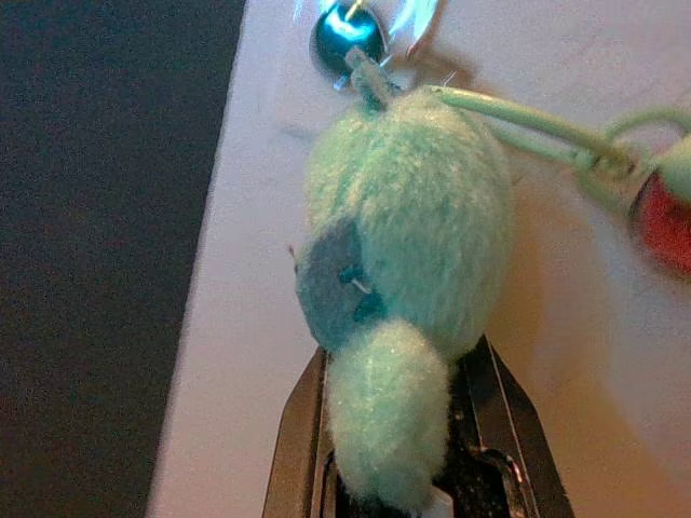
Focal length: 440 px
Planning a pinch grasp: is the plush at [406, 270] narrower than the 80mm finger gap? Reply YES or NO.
YES.
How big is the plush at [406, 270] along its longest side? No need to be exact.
About 66mm.
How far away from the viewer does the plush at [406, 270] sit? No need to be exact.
About 69mm.
